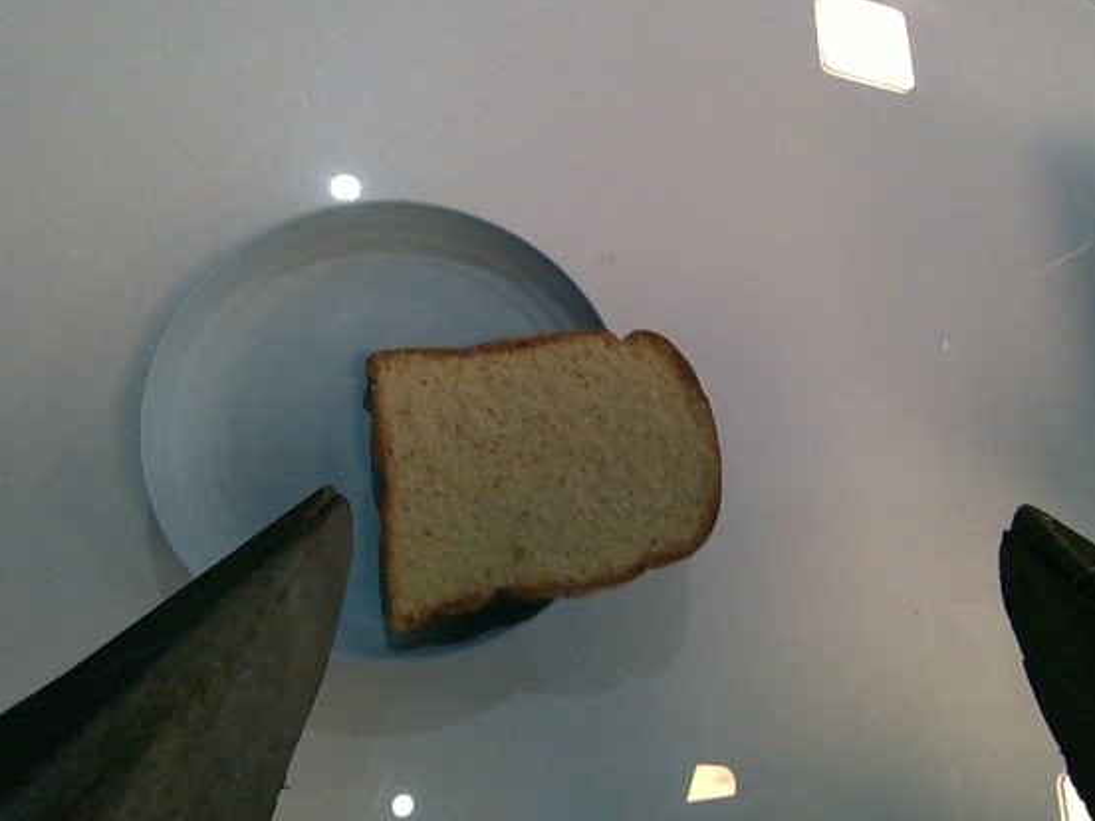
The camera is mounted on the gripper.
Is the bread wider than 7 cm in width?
yes
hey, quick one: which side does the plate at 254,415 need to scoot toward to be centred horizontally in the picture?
right
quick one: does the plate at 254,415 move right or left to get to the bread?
right
